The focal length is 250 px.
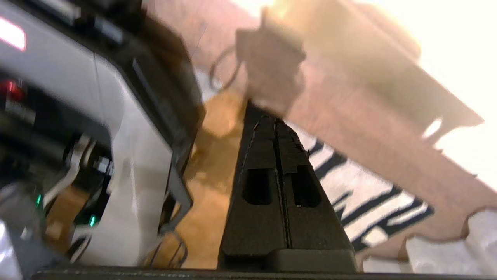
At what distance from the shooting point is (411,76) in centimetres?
48.6

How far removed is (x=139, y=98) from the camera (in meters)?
0.305

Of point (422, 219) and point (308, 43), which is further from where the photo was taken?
point (422, 219)

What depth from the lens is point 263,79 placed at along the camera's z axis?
53.3cm

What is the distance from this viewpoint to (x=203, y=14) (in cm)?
47.2

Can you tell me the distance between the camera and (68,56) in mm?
281

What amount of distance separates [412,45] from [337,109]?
177 millimetres

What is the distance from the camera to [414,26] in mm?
435

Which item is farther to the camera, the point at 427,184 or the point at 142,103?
the point at 427,184

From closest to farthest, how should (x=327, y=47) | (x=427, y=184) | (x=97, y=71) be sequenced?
(x=97, y=71) < (x=327, y=47) < (x=427, y=184)

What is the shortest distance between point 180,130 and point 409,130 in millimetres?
492

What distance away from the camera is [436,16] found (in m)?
0.422

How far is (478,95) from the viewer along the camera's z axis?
0.491 metres

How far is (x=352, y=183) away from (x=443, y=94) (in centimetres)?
28.7

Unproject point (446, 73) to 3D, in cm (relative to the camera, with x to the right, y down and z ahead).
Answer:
(37.3, -12.8, 47.4)

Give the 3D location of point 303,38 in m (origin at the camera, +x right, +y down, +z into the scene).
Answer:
(0.101, -0.193, 0.472)

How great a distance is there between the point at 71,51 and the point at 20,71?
7.7 cm

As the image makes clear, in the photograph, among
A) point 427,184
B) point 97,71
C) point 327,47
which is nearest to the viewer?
point 97,71

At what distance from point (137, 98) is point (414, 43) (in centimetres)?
47.4

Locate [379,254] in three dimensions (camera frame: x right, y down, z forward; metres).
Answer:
(0.408, 0.362, 0.792)

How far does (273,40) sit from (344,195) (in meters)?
0.456

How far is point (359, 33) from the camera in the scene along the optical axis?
0.453 metres

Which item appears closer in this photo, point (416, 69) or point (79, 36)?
point (79, 36)
